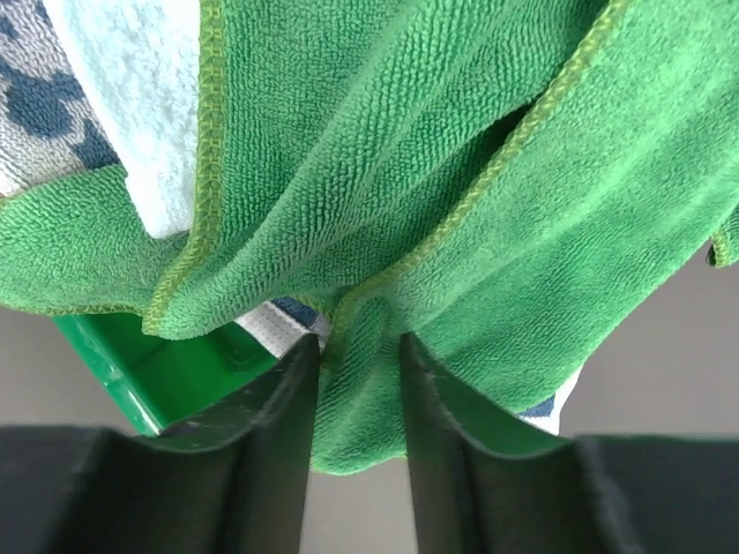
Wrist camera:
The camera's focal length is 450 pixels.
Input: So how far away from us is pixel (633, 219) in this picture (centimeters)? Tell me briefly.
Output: The distance between the lens and pixel (633, 219) is 13.2 centimetres.
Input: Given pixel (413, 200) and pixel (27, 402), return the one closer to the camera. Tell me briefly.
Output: For pixel (413, 200) versus pixel (27, 402), closer to the camera is pixel (413, 200).
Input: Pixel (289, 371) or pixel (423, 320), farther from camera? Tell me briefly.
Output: In this photo, of pixel (289, 371) and pixel (423, 320), the more distant one is pixel (423, 320).
